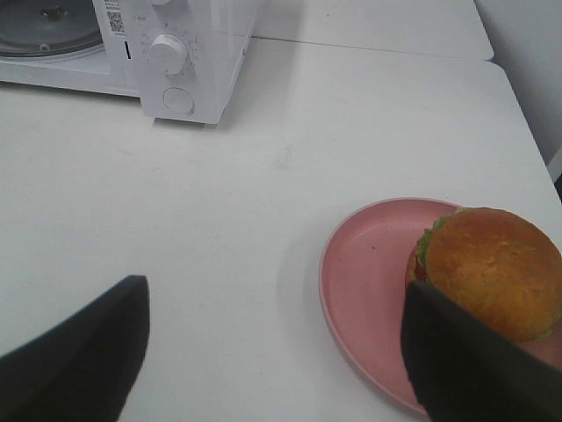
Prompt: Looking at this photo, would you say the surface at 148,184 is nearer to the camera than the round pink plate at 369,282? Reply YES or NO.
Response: NO

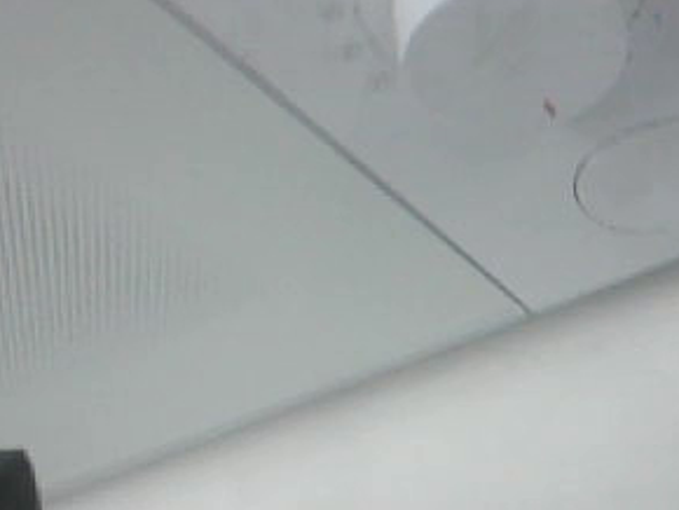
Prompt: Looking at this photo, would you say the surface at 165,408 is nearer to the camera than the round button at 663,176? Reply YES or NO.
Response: NO

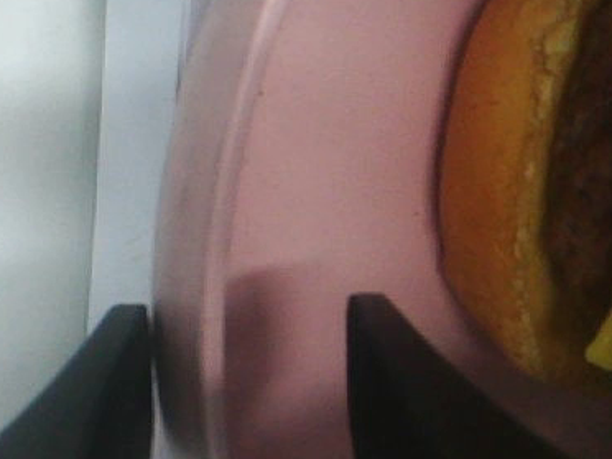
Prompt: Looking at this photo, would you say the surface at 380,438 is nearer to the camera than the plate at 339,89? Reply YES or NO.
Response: YES

